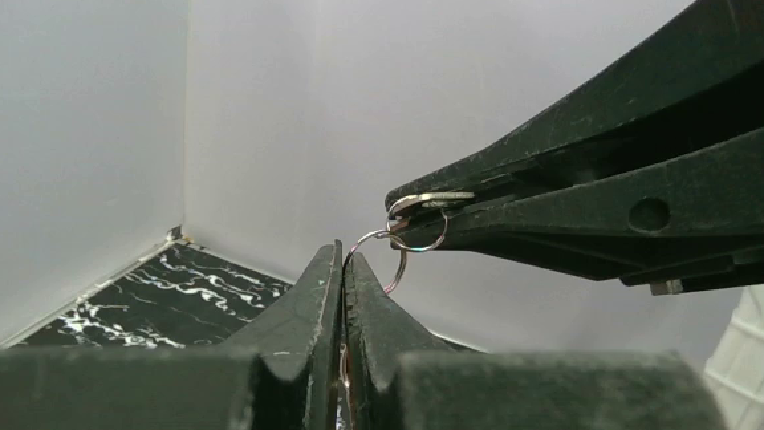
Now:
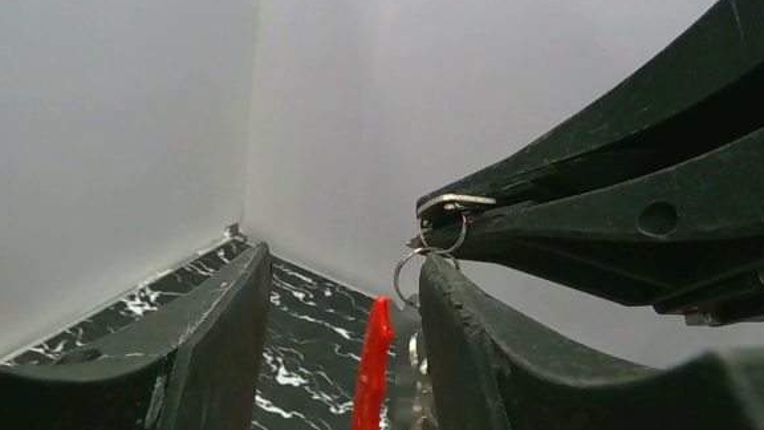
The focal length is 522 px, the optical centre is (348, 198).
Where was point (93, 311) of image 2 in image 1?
[28, 332]
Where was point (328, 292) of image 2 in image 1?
[276, 293]
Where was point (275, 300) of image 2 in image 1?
[222, 305]
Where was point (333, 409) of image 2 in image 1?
hidden
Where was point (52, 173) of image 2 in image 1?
out of view
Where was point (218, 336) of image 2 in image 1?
on the gripper
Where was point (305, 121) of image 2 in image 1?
[245, 120]
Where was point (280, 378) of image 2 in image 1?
hidden
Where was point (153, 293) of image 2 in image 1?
[93, 308]
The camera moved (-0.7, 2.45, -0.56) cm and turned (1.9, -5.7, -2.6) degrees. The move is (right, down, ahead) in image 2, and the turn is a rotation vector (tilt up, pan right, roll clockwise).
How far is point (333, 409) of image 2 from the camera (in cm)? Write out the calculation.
In image 1: hidden, so can't triangulate
Depth by eye ≈ 62.8 cm
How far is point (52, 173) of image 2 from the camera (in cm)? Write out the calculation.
In image 1: out of view, so can't triangulate
Depth by eye ≈ 64.9 cm
